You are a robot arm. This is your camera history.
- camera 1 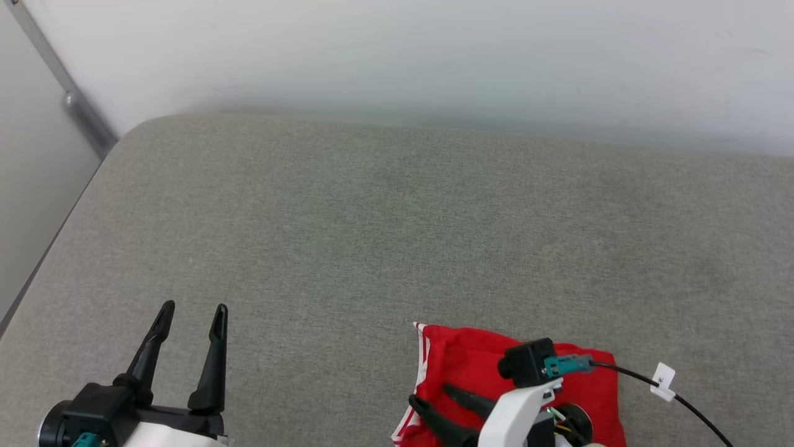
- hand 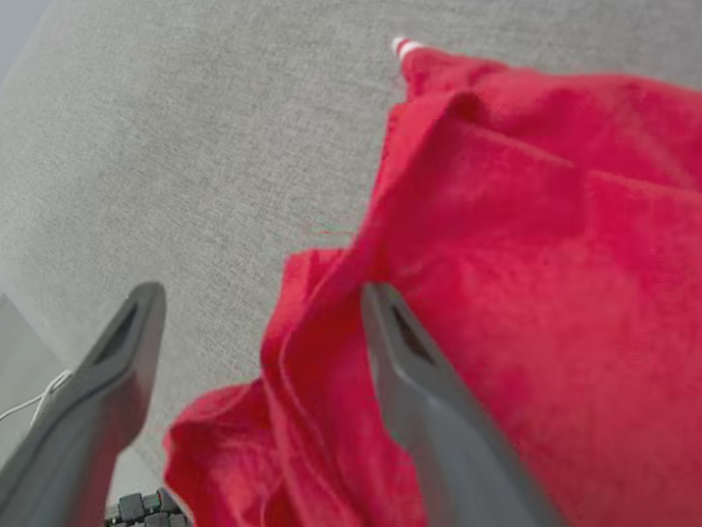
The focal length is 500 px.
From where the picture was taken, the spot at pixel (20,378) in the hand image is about 82.6 cm away.
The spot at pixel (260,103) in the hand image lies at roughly 22.0 cm from the camera.
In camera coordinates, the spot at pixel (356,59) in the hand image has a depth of 20.3 cm.
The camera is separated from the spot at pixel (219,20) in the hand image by 25.6 cm.
